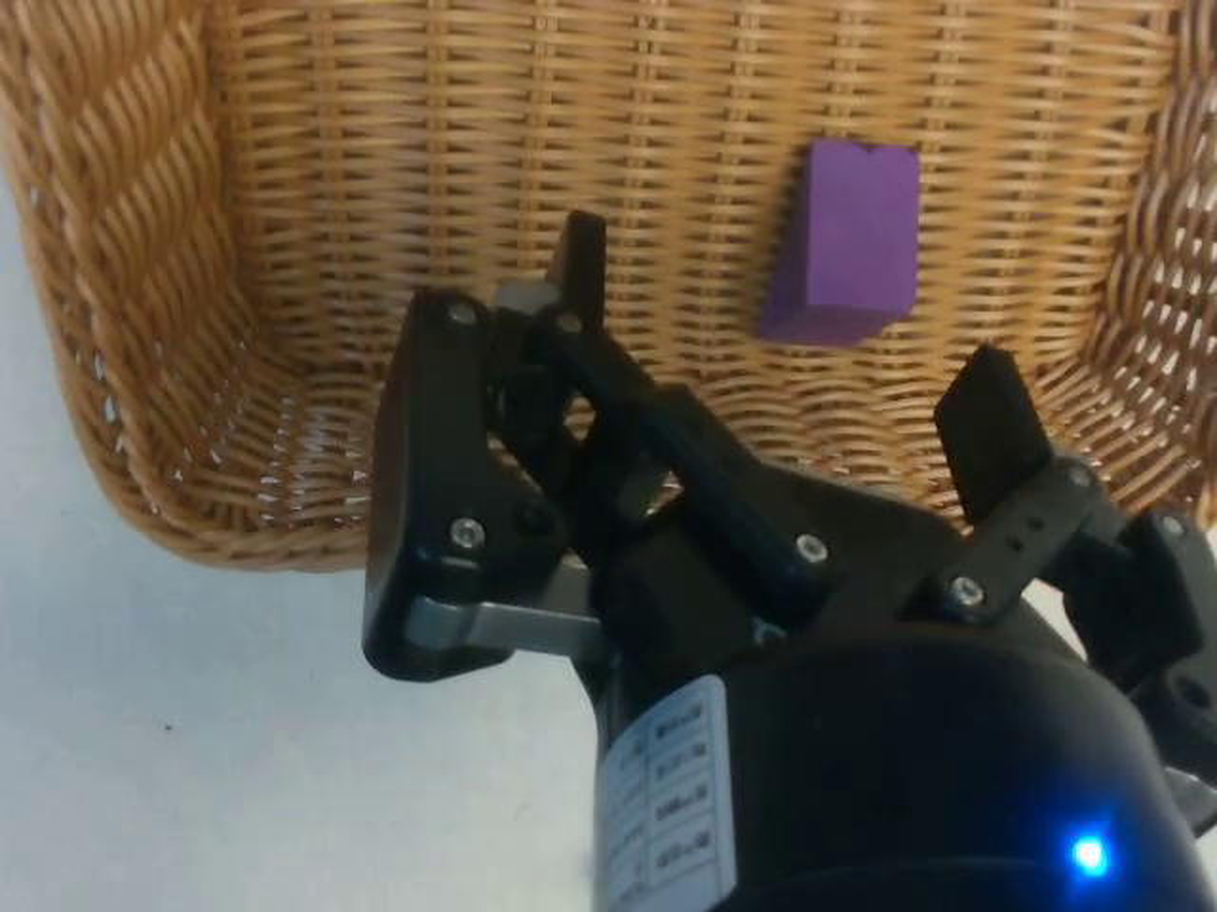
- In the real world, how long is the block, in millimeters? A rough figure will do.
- 54 mm
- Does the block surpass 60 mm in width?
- no
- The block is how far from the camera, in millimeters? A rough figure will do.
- 289 mm
